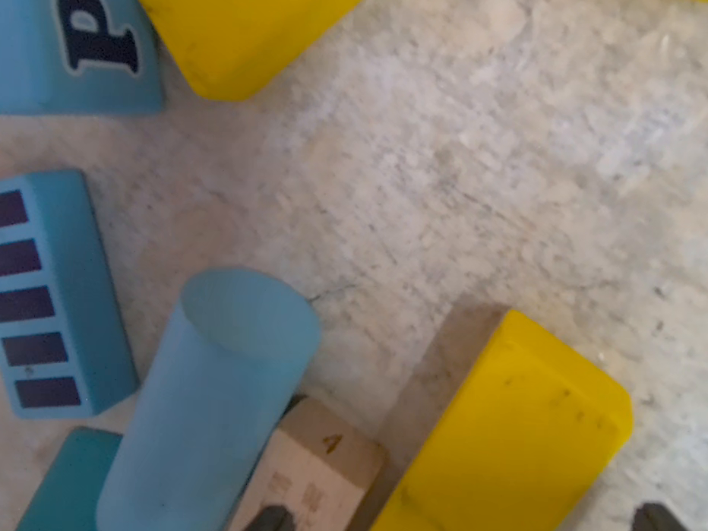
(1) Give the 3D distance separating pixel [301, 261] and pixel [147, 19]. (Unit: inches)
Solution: 2.4 in
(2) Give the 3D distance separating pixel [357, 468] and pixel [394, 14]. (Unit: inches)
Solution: 3.6 in
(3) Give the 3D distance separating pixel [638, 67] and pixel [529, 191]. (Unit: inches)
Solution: 1.2 in
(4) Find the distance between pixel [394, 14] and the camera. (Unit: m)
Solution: 0.103 m
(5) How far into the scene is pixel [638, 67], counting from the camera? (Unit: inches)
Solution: 3.3 in
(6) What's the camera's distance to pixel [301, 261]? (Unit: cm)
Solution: 12.5 cm
